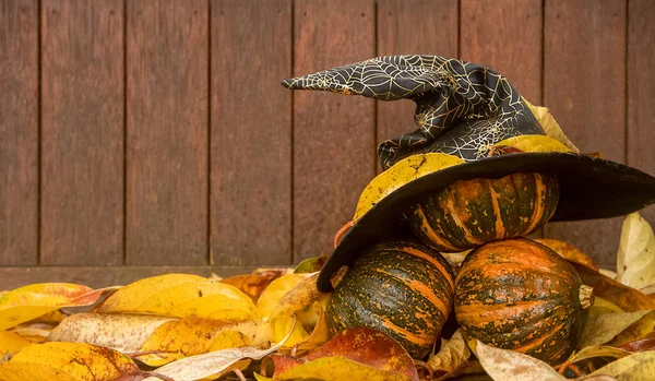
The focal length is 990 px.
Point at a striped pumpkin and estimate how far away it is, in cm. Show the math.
Pixel: (484, 211)
Edges: (412, 227), (558, 193)
Apparent size = sqrt((558 - 412)^2 + (227 - 193)^2) = 150 px
Physical size ≈ 14.1 cm
Distance from the camera = focal length * physical size / apparent size = 990 * 14.1 / 150 = 93.1 cm
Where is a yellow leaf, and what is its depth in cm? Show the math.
Pixel: (182, 298)
Edges: (107, 298), (253, 305)
Apparent size = sqrt((253 - 107)^2 + (305 - 298)^2) = 146 px
Physical size ≈ 14.9 cm
Distance from the camera = focal length * physical size / apparent size = 990 * 14.9 / 146 = 101.0 cm
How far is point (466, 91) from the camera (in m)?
1.01
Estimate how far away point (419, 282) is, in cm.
91.6
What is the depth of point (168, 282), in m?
1.01
